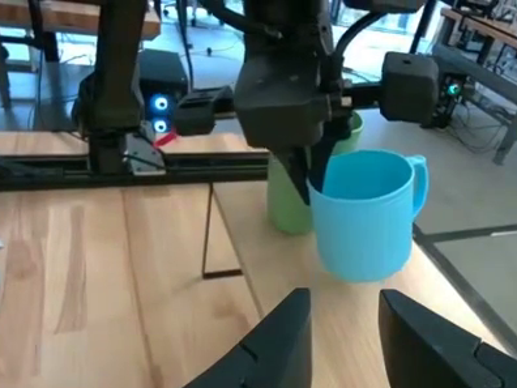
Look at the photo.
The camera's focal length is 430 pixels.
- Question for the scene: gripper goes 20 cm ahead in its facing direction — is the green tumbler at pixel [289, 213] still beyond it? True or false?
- true
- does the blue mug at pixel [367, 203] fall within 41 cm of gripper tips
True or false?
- true
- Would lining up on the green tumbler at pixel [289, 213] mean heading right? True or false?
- false
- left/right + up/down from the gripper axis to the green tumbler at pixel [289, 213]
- left by 3.7 cm, then down by 7.4 cm
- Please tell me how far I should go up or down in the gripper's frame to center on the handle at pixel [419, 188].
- down by 3.3 cm
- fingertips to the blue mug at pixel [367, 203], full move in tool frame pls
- right by 2.7 cm, then down by 3.3 cm, then forward by 20.6 cm
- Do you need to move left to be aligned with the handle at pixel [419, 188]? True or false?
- false
